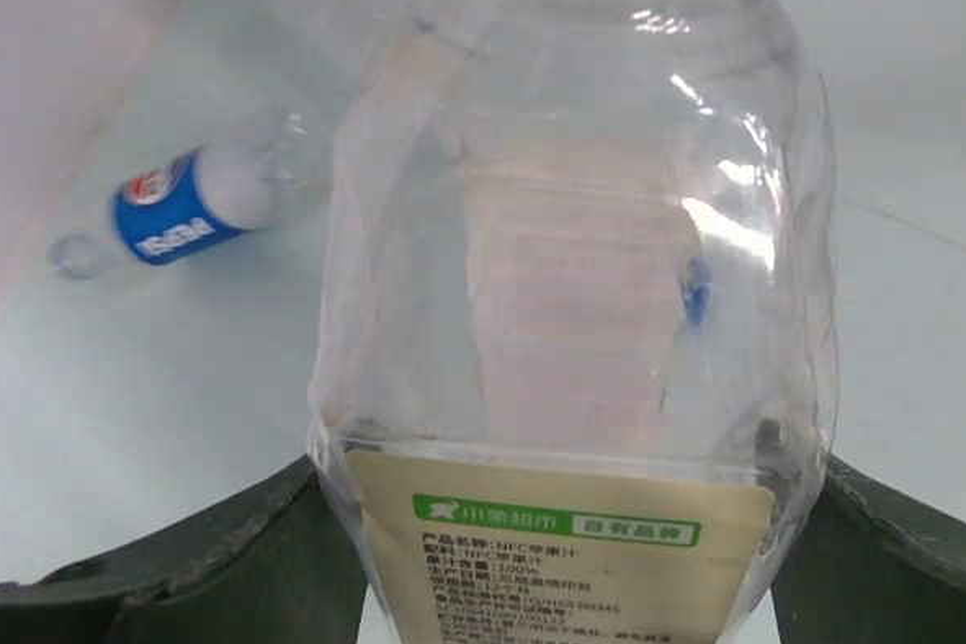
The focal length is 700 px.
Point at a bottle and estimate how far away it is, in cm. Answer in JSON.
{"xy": [242, 185], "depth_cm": 41.7}
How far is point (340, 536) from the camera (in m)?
0.109
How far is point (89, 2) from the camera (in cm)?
52.5
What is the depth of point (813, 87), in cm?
34.8
